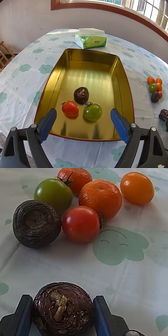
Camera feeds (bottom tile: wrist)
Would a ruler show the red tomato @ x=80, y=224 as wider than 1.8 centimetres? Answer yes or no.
yes
